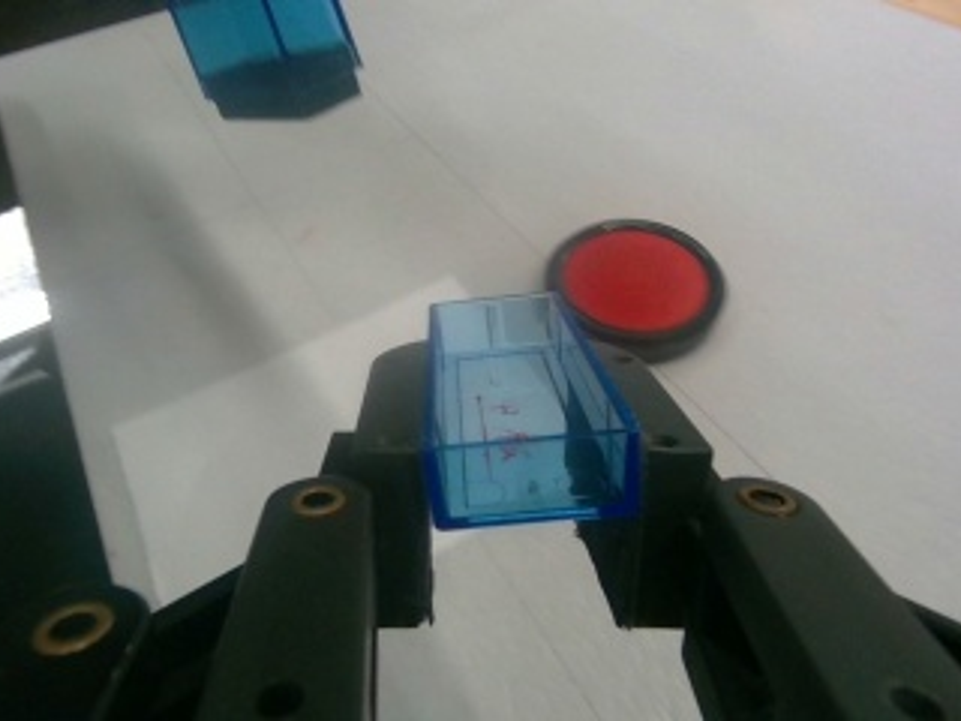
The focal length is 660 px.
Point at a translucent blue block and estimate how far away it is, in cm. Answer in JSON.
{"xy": [530, 458], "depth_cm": 7.5}
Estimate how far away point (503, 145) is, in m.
0.34
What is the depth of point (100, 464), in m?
0.24
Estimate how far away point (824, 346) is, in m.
0.24
